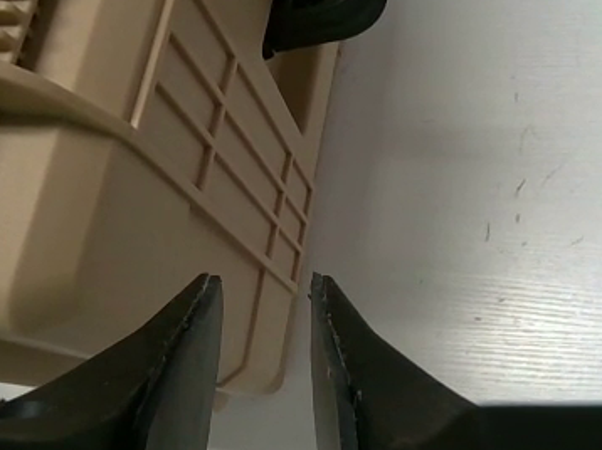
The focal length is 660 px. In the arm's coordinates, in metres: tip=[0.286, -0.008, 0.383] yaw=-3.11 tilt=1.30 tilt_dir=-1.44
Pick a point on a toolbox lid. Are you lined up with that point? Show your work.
Toolbox lid: at (93, 125)
Spot straight below the gripper: (456, 426)
Error right in the image: about -0.040 m
Error up in the image: about 0.040 m
Image right, in the arm's axes = (cos(yaw), sin(yaw)) = (cos(-3.11), sin(-3.11)) = (-1.000, -0.032)
Image up, in the arm's axes = (-sin(yaw), cos(yaw)) = (0.032, -1.000)
Move = error right * image right + error up * image up = -0.040 * (-1.000, -0.032) + 0.040 * (0.032, -1.000) = (0.041, -0.039) m
Target = tip + move = (0.286, -0.008) + (0.041, -0.039) = (0.327, -0.047) m
Distance to move = sqrt(0.041^2 + (-0.039)^2) = 0.057 m
Lined up (within 0.02 m)? 0.057 >= 0.02, so no
